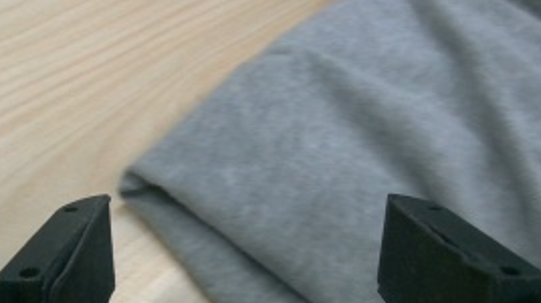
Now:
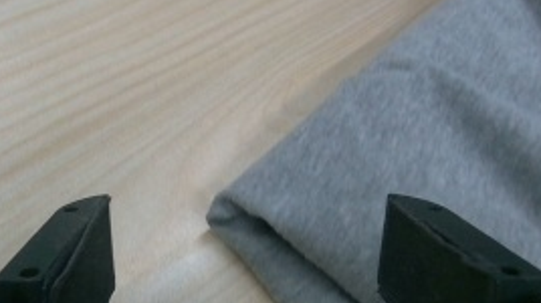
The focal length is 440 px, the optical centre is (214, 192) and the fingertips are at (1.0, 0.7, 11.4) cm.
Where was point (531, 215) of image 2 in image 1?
[394, 170]
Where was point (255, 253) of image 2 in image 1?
[160, 219]
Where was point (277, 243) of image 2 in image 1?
[176, 208]
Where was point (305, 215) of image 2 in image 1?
[196, 180]
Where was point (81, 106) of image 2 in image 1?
[11, 103]
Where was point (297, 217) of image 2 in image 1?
[189, 182]
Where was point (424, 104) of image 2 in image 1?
[301, 81]
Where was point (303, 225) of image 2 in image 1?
[194, 188]
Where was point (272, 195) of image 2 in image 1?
[167, 165]
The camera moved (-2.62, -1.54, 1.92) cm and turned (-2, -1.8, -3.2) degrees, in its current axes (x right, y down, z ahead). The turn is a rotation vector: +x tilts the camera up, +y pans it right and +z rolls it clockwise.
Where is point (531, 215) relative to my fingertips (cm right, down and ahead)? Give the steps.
In image 1: (394, 170)
Lens distortion: small
Without the rotation = (394, 170) rotated by (2, 1.8, 3.2) degrees = (412, 165)
Parallax in x = 412 − 531 = -119 px
Pixels from centre = 412 − 214 = 198 px
Depth = (focal length × move right − pixels from centre × move ahead) ÷ parallax = (440 × (-2.62) − 198 × 1.92) ÷ (-119) = (-1152.8 − 380.16) ÷ (-119) = -1532.96 ÷ (-119) = 12.9 cm
Right of the camera = (x − centre x) × depth ÷ focal length = (531 − 214) × 12.9 ÷ 440 = 9.3 cm
Down from the camera = (y − centre y) × depth ÷ focal length = (215 − 192) × 12.9 ÷ 440 = 0.7 cm
Offset = (right, down, depth) − fingertips = (9.3, 0.7, 12.9) − (1.0, 0.7, 11.4) = (8.3, 0.0, 1.5) cm
Between the fingers? no
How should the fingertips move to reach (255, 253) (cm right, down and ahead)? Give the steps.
In image 1: (160, 219)
Lens distortion: small
Without the rotation = (160, 219) rotated by (2, 1.8, 3.2) degrees = (173, 201)
Parallax in x = 173 − 255 = -82 px
Pixels from centre = 173 − 214 = -41 px
Depth = (focal length × move right − pixels from centre × move ahead) ÷ parallax = (440 × (-2.62) − (-41) × 1.92) ÷ (-82) = (-1152.8 − (-78.72)) ÷ (-82) = -1074.08 ÷ (-82) = 13.1 cm
Right of the camera = (x − centre x) × depth ÷ focal length = (255 − 214) × 13.1 ÷ 440 = 1.2 cm
Down from the camera = (y − centre y) × depth ÷ focal length = (253 − 192) × 13.1 ÷ 440 = 1.8 cm
Offset = (right, down, depth) − fingertips = (1.2, 1.8, 13.1) − (1.0, 0.7, 11.4) = (0.2, 1.1, 1.7) cm
Between the fingers? maybe
